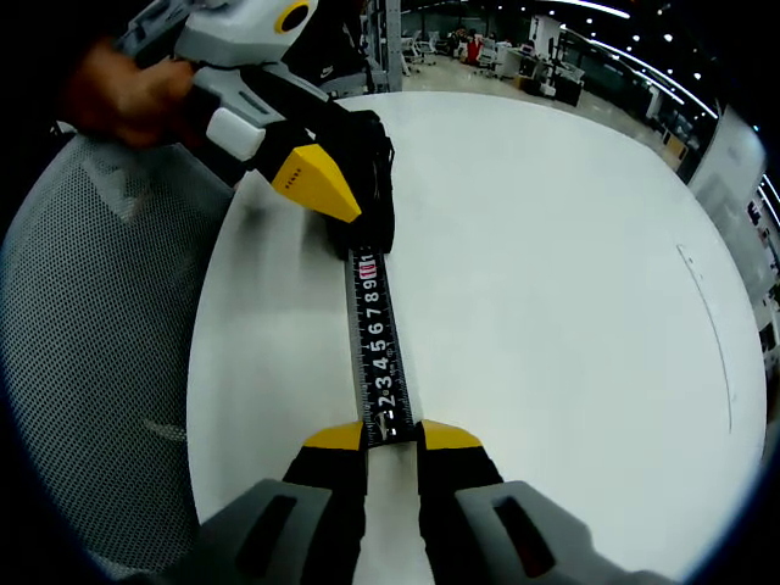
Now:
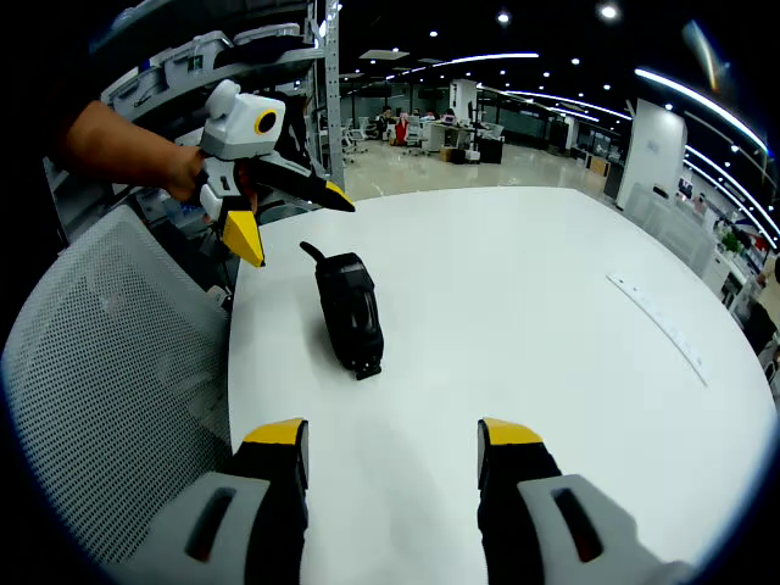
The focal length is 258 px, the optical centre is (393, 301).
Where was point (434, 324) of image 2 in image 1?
[469, 226]
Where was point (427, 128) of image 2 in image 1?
[502, 53]
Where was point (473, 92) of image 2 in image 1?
[556, 30]
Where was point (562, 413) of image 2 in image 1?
[602, 397]
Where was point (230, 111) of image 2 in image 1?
moved
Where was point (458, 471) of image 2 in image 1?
hidden
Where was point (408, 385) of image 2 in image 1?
[414, 297]
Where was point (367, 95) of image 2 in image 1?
[439, 12]
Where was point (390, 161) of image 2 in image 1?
[459, 78]
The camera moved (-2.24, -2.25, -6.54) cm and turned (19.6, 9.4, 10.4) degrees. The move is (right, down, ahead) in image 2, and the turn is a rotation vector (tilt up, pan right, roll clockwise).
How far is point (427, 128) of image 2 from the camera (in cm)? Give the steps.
Match in image 1: (502, 53)
Lens distortion: too large to triangulate
Estimated depth ≈ 407.4 cm
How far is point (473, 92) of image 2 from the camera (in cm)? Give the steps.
Match in image 1: (556, 30)
Lens distortion: too large to triangulate
Estimated depth ≈ 406.7 cm
